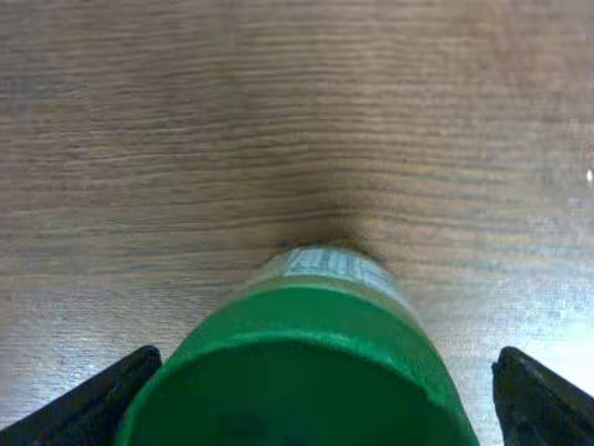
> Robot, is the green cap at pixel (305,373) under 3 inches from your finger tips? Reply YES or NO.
YES
